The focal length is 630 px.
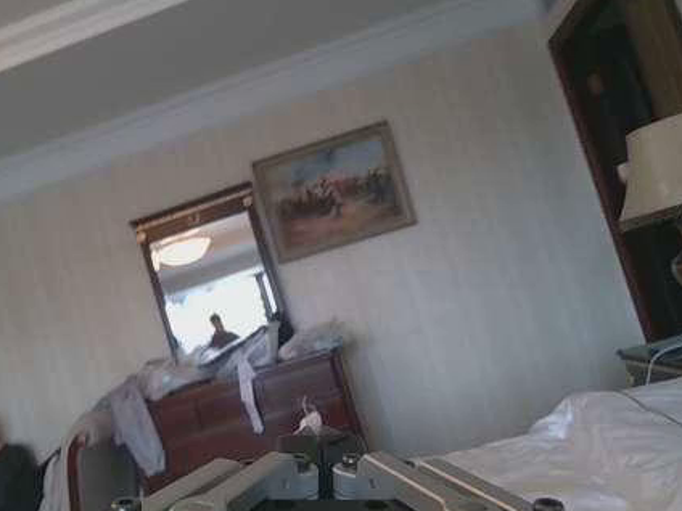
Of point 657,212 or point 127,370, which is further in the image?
point 127,370

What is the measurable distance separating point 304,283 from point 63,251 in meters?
1.469

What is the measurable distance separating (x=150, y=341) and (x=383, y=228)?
4.935 ft

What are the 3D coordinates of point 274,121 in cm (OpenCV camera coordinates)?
(-39.1, -77.5, 368.9)

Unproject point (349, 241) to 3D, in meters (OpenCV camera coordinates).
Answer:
(0.045, -0.074, 3.619)

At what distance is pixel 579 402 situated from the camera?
1.478 meters

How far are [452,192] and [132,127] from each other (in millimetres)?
1904

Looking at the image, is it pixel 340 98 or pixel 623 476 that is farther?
pixel 340 98

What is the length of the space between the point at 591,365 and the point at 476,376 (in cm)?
61.1

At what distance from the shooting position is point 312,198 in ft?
11.954

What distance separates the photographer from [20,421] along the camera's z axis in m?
3.581

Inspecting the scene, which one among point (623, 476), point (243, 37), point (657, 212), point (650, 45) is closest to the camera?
point (623, 476)

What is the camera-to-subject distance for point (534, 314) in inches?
139.94

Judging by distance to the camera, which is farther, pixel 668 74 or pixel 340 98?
pixel 340 98

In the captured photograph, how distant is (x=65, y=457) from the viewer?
2821 millimetres

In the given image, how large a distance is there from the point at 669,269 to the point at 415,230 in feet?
4.242

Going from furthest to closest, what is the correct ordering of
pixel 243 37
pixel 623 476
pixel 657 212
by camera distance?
1. pixel 243 37
2. pixel 657 212
3. pixel 623 476

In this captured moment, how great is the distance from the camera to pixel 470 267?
3590 mm

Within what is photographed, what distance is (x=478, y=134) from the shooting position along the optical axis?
365.1cm

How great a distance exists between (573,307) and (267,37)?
7.190ft

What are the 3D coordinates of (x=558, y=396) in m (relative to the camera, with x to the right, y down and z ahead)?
(1.186, 0.774, 3.501)

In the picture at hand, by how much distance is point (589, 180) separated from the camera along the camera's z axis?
360.5 centimetres

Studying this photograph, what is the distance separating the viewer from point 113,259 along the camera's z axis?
364.6 centimetres
